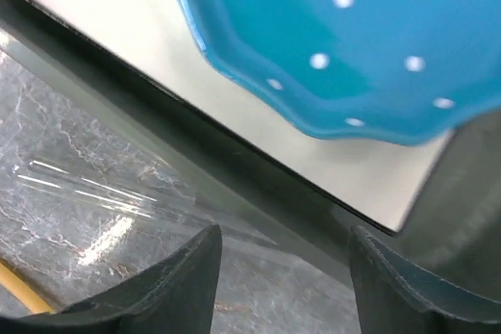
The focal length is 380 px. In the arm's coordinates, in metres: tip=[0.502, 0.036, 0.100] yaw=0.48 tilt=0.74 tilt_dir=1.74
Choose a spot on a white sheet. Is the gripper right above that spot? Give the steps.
White sheet: pixel (110, 48)
Where the gripper would land: (272, 223)
Error right in the picture ≈ -0.065 m
Error up in the picture ≈ 0.076 m
Picture right, in the arm's axes = (cos(yaw), sin(yaw)) = (cos(0.48), sin(0.48)) = (0.887, 0.462)
Picture up, in the arm's axes = (-sin(yaw), cos(yaw)) = (-0.462, 0.887)
Move = error right · picture right + error up · picture up = -0.065 · (0.887, 0.462) + 0.076 · (-0.462, 0.887) = (-0.093, 0.037) m
Target = tip + move = (0.502, 0.036) + (-0.093, 0.037) = (0.409, 0.073) m
Distance to move = √((-0.093)² + 0.037²) = 0.100 m
Lined up (within 0.02 m)? 0.100 ≥ 0.02, so no
